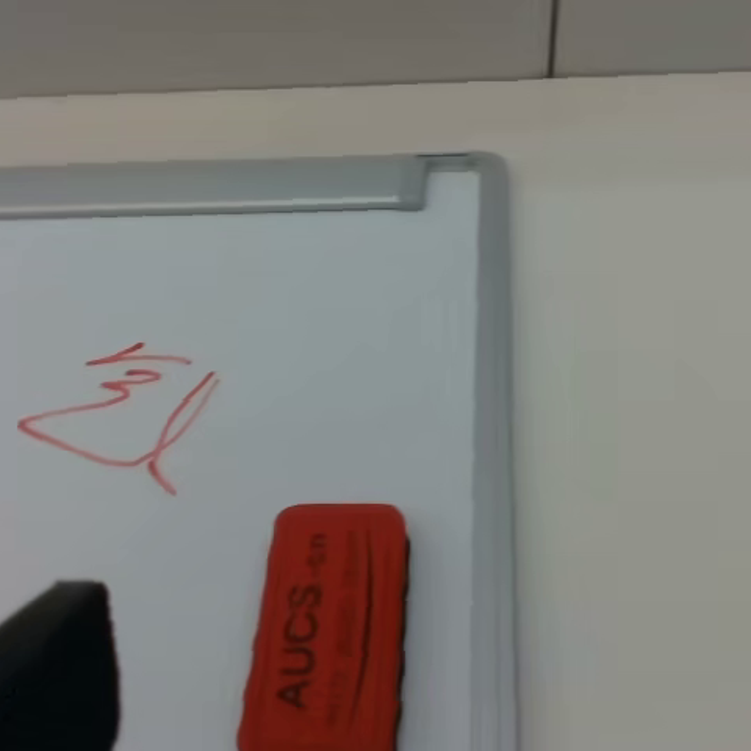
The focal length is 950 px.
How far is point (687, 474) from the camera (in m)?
0.437
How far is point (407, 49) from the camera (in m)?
0.649
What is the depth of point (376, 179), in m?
0.585
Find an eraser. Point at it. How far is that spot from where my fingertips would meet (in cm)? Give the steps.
Where the fingertips would meet: pixel (441, 615), depth ≈ 12.0 cm
Eraser: pixel (326, 628), depth ≈ 37.5 cm
Ahead = object depth - fingertip depth = 37.5 - 12.0 = 25.5 cm
Right of the fingertips ≈ -4.0 cm
Down from the fingertips ≈ 6.8 cm
Total distance = √(ahead² + right² + down²) = √(25.5² + (-4.0)² + 6.8²) = 26.7 cm
